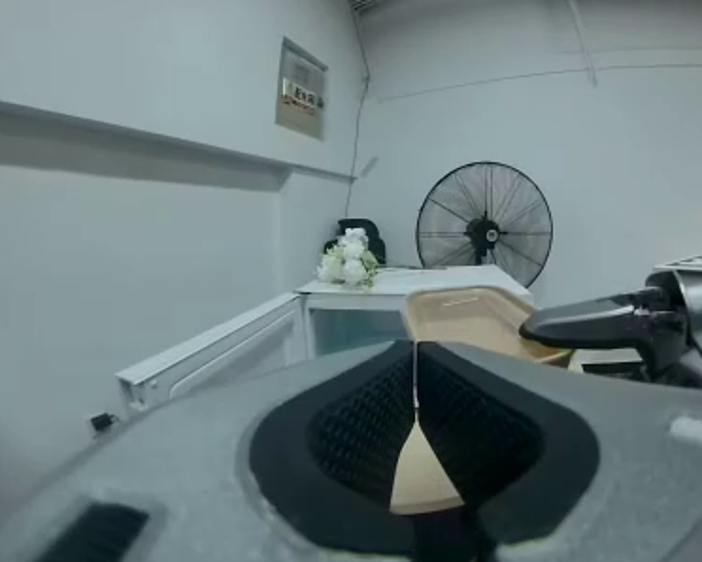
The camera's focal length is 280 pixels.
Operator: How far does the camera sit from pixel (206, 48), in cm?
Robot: 94.1 centimeters
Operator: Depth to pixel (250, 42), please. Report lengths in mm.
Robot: 1097 millimeters
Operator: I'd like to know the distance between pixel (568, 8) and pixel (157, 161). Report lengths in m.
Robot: 2.701 meters
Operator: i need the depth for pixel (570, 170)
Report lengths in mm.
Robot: 1380 millimeters
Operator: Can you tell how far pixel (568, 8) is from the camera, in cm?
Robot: 100.9 centimeters
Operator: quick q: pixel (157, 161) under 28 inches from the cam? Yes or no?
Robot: No
